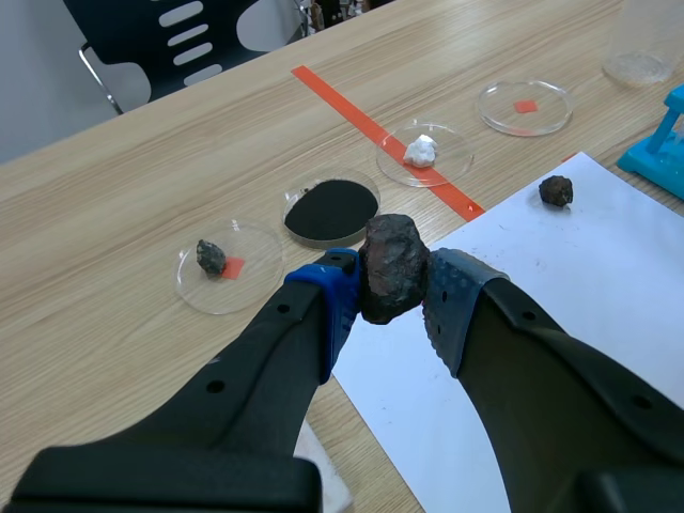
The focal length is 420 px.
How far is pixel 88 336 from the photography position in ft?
1.047

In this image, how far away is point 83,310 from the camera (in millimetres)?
334

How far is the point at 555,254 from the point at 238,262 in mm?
248

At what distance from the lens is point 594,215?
33.5 centimetres

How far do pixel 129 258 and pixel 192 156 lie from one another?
0.133 metres

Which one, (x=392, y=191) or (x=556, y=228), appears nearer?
(x=556, y=228)

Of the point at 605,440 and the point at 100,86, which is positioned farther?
the point at 100,86

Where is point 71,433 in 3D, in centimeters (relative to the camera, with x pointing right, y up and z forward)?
(-18.2, -11.2, 27.6)

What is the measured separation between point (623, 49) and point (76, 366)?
1.922 feet

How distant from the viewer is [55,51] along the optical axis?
83.4 centimetres

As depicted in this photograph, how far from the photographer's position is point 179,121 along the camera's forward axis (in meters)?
0.477

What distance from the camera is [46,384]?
0.299 metres

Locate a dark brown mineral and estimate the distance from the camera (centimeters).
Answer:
(394, 262), 12.5 centimeters

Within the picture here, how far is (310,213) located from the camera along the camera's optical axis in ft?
1.203

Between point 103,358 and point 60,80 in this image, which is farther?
point 60,80

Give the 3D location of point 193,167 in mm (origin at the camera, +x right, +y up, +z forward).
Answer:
(-154, 99, 426)

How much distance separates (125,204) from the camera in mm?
403

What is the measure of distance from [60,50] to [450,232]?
92.0 centimetres
